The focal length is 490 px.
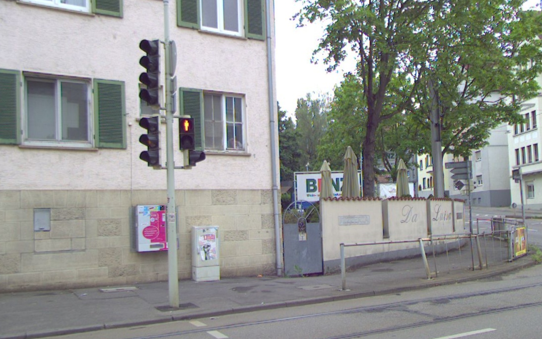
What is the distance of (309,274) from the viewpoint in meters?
12.1

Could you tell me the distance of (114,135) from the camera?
1132cm

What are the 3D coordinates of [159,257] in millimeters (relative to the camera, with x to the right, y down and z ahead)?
(-2629, 1992, 11503)

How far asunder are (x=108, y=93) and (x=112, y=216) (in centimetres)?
268

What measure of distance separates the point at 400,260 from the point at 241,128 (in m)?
5.91

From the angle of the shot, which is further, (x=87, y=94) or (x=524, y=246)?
(x=524, y=246)

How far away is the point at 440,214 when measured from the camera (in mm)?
18124

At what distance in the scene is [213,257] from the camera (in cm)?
1173

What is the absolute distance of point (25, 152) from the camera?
10454 mm

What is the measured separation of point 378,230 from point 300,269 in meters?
3.21

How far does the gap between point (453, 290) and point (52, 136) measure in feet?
29.3

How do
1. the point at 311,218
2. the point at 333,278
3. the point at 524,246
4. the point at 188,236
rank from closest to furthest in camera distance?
the point at 333,278 < the point at 188,236 < the point at 311,218 < the point at 524,246

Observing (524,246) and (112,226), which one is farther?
(524,246)

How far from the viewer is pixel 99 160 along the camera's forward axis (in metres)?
11.1

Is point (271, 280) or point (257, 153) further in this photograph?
point (257, 153)

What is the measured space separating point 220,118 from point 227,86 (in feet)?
2.65

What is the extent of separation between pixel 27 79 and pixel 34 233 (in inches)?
125

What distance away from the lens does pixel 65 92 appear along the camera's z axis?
11.1 metres

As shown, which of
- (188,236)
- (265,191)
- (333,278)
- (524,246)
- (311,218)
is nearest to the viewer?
(333,278)

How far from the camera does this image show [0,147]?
10.3 metres

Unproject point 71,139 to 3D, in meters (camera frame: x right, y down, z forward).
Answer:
(-4.40, -0.62, 11.00)

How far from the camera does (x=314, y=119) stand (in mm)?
67357

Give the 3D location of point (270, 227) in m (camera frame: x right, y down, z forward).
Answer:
(0.00, 1.49, 12.95)
